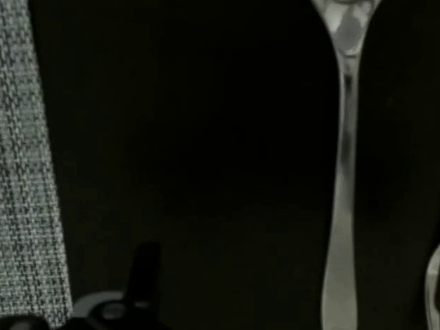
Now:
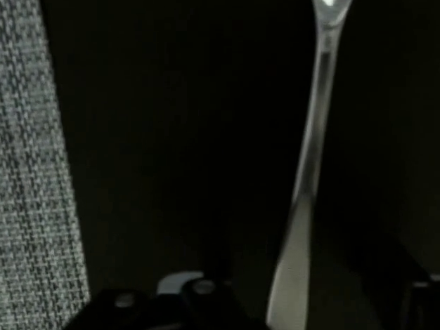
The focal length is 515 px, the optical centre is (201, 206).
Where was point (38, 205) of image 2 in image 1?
[26, 210]
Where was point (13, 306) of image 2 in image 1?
[0, 299]
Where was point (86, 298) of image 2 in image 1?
[66, 293]
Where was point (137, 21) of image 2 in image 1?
[119, 52]
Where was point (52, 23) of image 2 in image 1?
[41, 50]
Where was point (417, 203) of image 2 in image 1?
[363, 221]
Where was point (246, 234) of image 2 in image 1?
[211, 243]
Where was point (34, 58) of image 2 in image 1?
[25, 81]
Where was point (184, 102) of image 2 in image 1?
[159, 125]
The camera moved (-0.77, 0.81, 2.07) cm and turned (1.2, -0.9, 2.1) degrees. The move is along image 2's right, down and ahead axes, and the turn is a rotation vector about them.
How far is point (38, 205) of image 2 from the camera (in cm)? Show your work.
In image 1: (26, 210)
Lens distortion: small
Without the rotation = (26, 210) rotated by (-1.2, 0.9, -2.1) degrees = (35, 227)
Shift in y = 227 − 205 = 22 px
Pixels from centre = 227 − 206 = 21 px
Depth = (focal length × move down − pixels from centre × move ahead) / shift = (515 × 0.81 − 21 × 2.07) / 22 = (417.15 − 43.47) / 22 = 373.68 / 22 = 17.0 cm
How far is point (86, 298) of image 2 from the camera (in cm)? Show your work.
In image 1: (66, 293)
Lens distortion: small
Without the rotation = (66, 293) rotated by (-1.2, 0.9, -2.1) degrees = (78, 309)
Shift in y = 309 − 298 = 11 px
Pixels from centre = 309 − 206 = 103 px
Depth = (focal length × move down − pixels from centre × move ahead) / shift = (515 × 0.81 − 103 × 2.07) / 11 = (417.15 − 213.21) / 11 = 203.94 / 11 = 18.5 cm
